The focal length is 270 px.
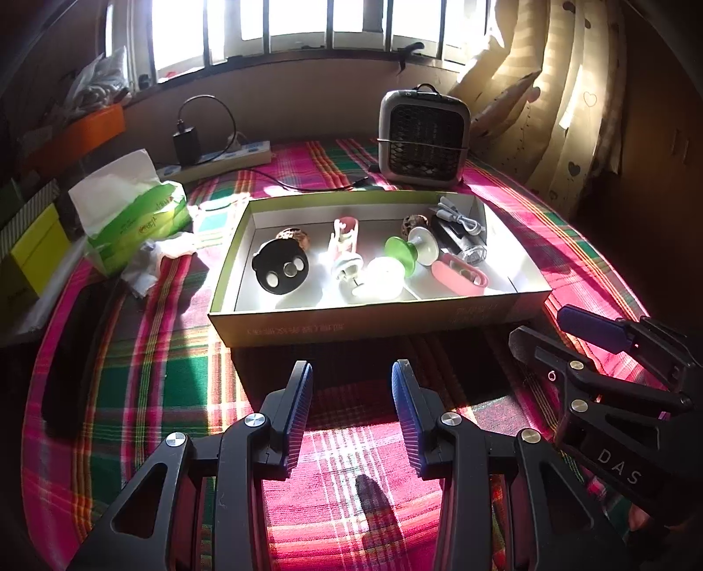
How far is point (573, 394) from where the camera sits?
0.241 ft

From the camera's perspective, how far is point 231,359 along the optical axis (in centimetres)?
16.6

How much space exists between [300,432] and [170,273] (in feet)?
0.728

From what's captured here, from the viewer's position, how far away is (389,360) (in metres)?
0.169

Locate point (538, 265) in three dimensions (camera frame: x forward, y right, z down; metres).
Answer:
(0.239, 0.201, -0.036)

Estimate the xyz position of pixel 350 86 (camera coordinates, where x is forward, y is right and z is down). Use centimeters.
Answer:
(47.4, 0.0, -48.1)

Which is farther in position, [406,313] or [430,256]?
[430,256]

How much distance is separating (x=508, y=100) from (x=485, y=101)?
0.078 meters

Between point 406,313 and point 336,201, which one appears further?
point 336,201

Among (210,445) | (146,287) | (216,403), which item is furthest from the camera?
(146,287)

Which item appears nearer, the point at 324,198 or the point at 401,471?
the point at 401,471

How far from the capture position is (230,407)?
0.469 ft

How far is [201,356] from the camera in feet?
0.541

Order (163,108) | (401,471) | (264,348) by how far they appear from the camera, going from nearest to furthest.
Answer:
(401,471) < (264,348) < (163,108)

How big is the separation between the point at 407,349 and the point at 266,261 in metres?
0.116

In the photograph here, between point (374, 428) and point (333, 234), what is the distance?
16.0cm

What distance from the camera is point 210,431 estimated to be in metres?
0.132

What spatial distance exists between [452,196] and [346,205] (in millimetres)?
112

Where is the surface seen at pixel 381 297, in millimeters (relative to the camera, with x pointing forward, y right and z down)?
(200, 23, -1)

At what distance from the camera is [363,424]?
0.461 feet

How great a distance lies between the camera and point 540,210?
0.334m

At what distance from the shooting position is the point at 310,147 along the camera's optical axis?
1.535 feet

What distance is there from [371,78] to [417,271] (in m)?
0.540
